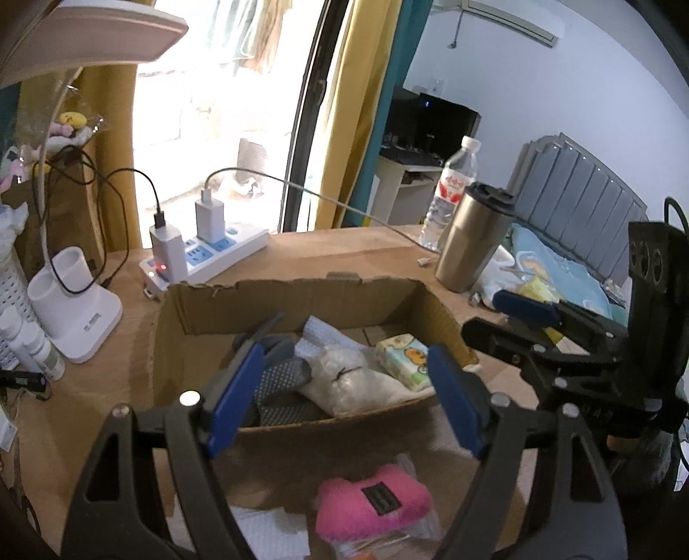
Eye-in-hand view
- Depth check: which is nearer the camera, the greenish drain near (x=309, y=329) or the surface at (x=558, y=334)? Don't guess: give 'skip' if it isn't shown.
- skip
